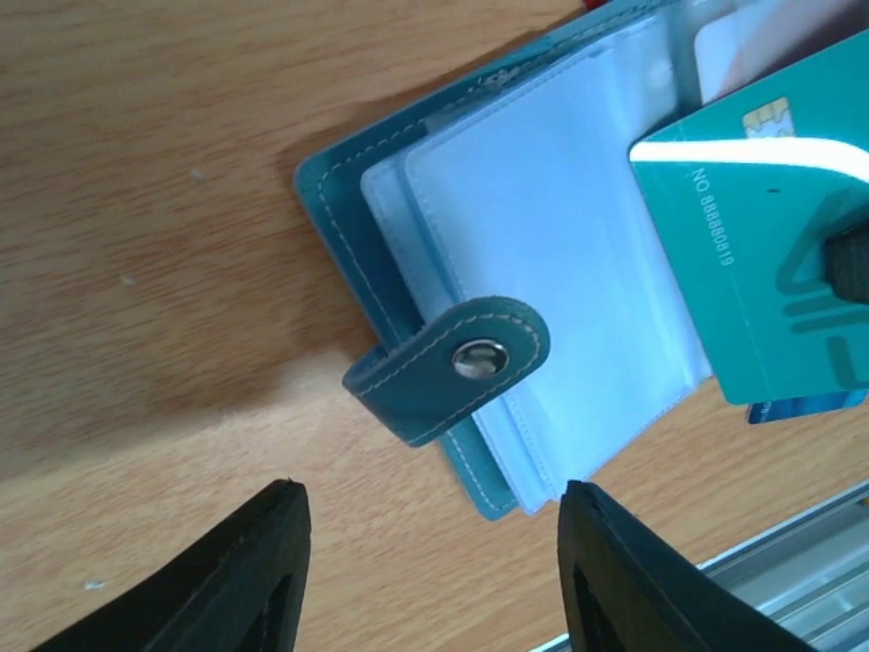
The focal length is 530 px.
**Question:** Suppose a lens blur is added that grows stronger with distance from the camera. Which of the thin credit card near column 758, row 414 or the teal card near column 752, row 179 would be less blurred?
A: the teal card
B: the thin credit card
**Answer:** A

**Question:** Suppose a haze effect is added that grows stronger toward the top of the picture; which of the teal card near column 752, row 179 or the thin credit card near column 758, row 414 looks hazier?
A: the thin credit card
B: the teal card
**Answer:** B

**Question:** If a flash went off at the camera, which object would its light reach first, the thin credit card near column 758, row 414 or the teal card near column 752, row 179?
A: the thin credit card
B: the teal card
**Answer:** B

